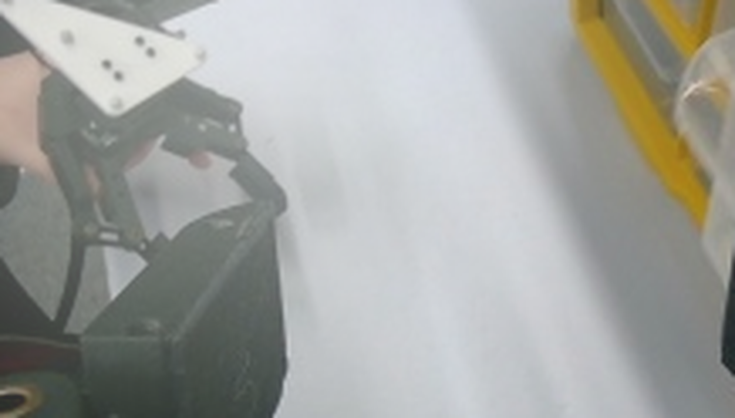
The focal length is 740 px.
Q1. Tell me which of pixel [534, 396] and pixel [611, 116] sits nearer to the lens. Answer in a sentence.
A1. Pixel [534, 396] is closer.

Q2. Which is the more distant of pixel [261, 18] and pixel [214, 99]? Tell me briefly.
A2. Pixel [261, 18], by depth.

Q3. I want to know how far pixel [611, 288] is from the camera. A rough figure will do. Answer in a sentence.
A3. The camera is 411 mm from pixel [611, 288].

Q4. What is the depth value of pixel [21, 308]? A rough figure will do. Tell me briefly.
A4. About 620 mm.

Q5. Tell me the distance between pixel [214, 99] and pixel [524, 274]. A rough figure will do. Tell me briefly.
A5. approx 208 mm

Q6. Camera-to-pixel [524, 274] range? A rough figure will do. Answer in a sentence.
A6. It's roughly 430 mm from the lens.

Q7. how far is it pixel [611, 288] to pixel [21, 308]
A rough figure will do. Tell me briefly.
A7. Roughly 468 mm.

